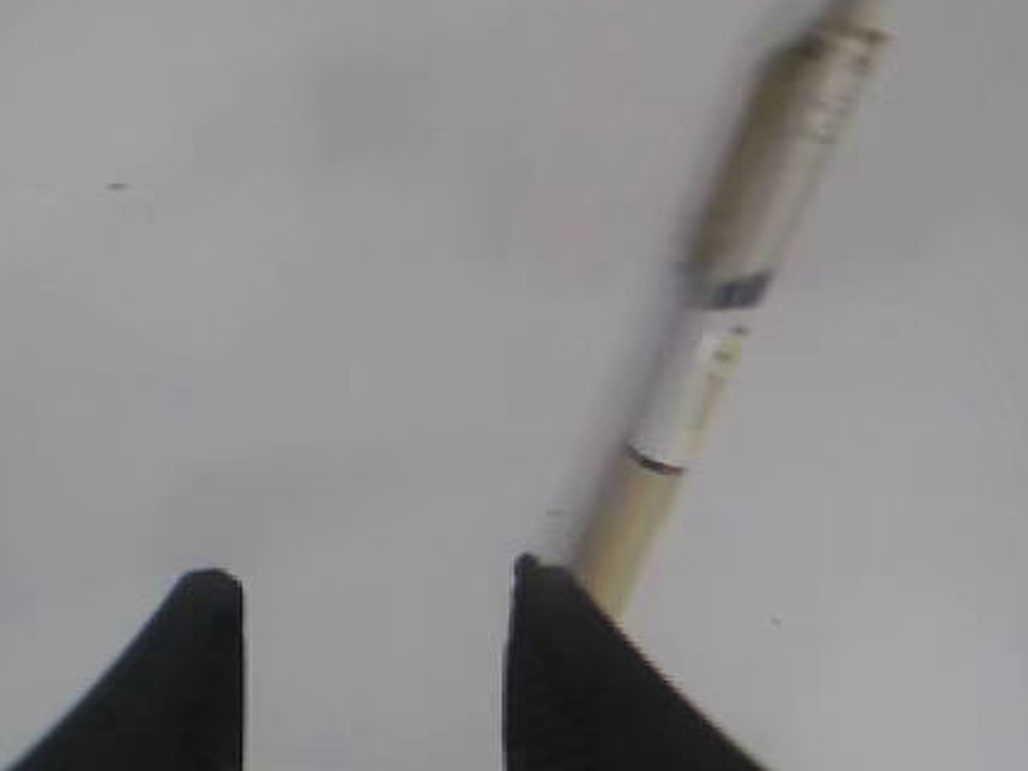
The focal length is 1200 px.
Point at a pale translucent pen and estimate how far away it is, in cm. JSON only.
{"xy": [808, 91], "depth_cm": 20.0}
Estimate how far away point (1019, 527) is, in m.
0.238
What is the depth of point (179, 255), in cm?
22.2
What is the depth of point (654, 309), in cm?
22.4
